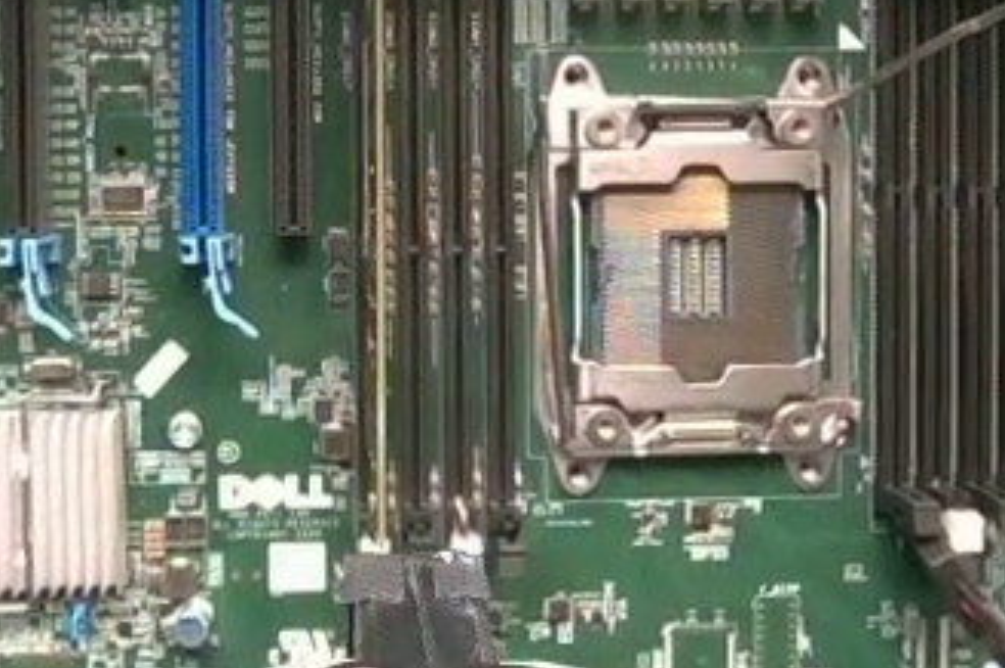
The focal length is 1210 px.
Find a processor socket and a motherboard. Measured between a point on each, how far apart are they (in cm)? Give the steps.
Processor socket: pixel (697, 219), depth ≈ 28.5 cm
Motherboard: pixel (390, 173), depth ≈ 28.3 cm
Difference in the image plane ≈ 7.3 cm
Depth difference = 28.5 − 28.3 = 0.2 cm
Distance = √(difference in the image plane² + depth difference²) = √(7.3² + 0.2²) = 7.3 cm
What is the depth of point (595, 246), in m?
0.28
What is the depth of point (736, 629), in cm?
28.9
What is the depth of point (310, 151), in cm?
28.1
